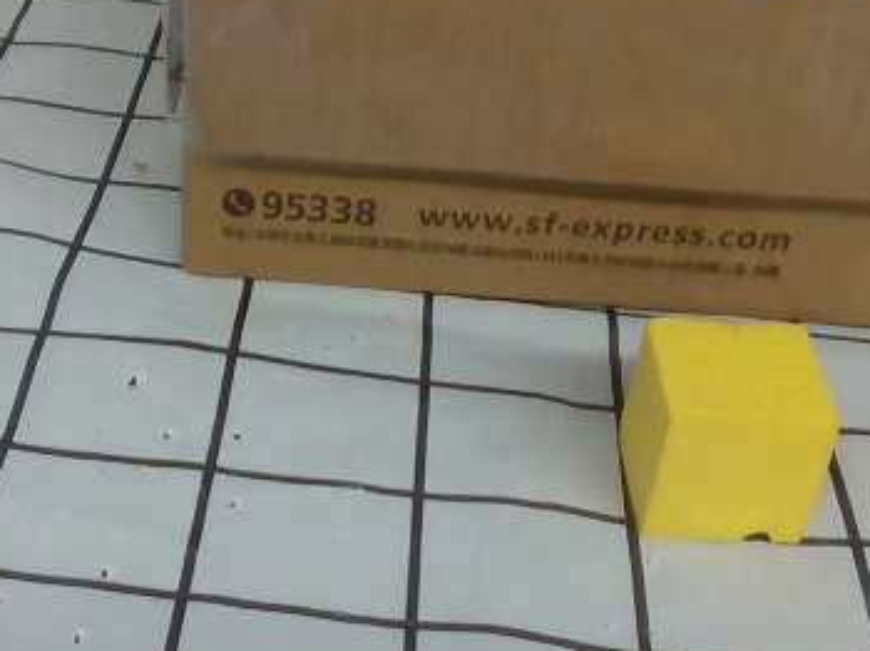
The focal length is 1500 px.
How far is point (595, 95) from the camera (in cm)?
35.4
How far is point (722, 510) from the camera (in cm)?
32.5
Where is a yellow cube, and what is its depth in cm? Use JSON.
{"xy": [729, 418], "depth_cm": 31.1}
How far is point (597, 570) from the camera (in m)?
0.322
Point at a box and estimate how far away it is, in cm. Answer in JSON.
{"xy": [702, 58], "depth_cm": 34.6}
